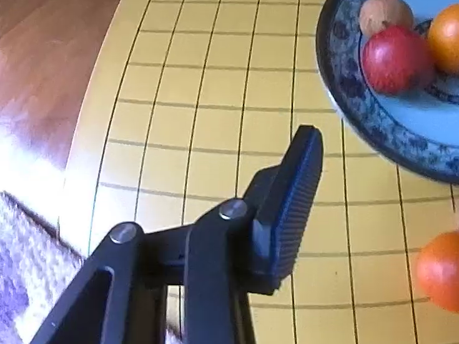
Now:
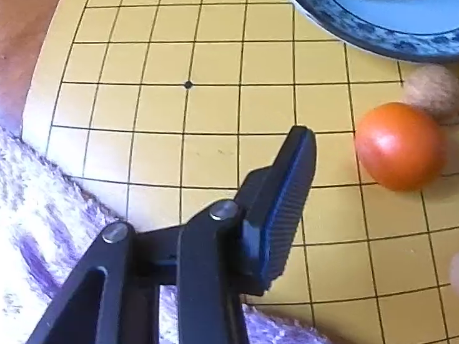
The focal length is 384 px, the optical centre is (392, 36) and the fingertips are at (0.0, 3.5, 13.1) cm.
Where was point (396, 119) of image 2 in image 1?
[450, 245]
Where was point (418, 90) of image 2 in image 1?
out of view
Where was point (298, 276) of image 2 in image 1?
out of view
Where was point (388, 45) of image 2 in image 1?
[441, 165]
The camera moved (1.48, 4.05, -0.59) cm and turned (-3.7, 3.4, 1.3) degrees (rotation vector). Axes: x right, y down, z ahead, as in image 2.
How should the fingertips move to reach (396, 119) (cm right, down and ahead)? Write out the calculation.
In image 1: (450, 245)
Lens distortion: too large to triangulate
Depth by eye ≈ 12.9 cm
Right of the camera = (x - centre x) × depth / focal length = (396 - 392) × 12.9 / 384 = 0.1 cm
Down from the camera = (y - centre y) × depth / focal length = (119 - 36) × 12.9 / 384 = 2.8 cm
From the fingertips = (right, down, depth) - fingertips = (0.1, 2.8, 12.9) - (0.0, 3.5, 13.1) = (0.1, -0.7, -0.2) cm
Would closing now pinch that exact spot? yes
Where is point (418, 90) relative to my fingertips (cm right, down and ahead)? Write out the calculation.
In image 1: out of view, so can't triangulate
Depth by eye ≈ 14.6 cm
Right of the camera = (x - centre x) × depth / focal length = (418 - 392) × 14.6 / 384 = 1.0 cm
Down from the camera = (y - centre y) × depth / focal length = (90 - 36) × 14.6 / 384 = 2.1 cm
From the fingertips = (right, down, depth) - fingertips = (1.0, 2.1, 14.6) - (0.0, 3.5, 13.1) = (1.0, -1.4, 1.5) cm
Would closing now pinch that exact spot? no
